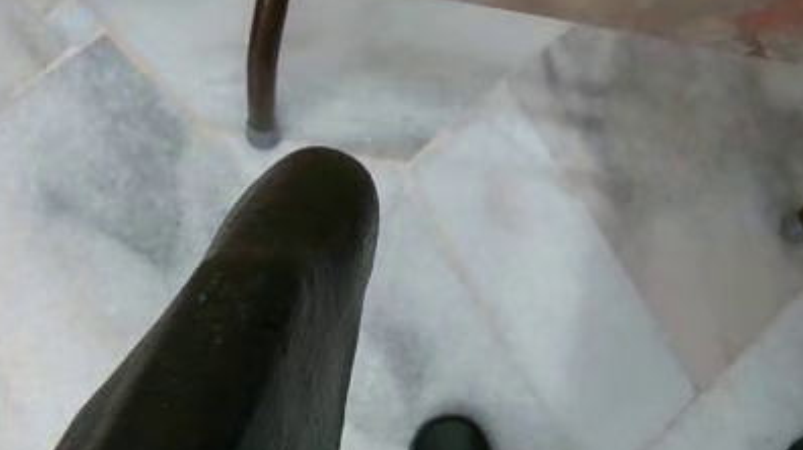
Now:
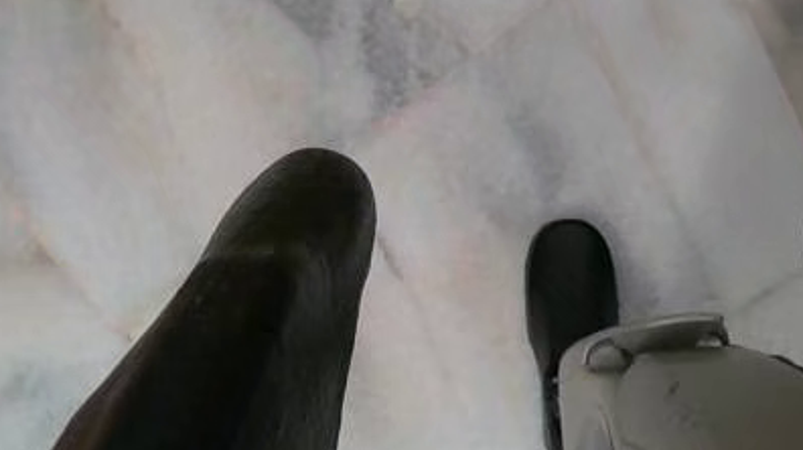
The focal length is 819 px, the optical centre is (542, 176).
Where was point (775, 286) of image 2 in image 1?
out of view
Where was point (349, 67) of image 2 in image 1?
hidden
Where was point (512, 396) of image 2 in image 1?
out of view
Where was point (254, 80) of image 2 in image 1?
[96, 317]
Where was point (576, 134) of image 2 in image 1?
[431, 332]
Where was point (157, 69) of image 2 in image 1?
out of view
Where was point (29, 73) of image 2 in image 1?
out of view
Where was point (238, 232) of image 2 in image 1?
on the gripper
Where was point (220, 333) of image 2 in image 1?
on the gripper
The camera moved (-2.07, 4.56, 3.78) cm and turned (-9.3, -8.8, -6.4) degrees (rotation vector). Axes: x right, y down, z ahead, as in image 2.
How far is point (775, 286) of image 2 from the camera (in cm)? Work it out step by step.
In image 1: out of view, so can't triangulate
Depth by eye: about 65.1 cm
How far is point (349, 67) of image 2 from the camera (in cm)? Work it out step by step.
In image 1: hidden, so can't triangulate
Depth by eye: about 64.3 cm
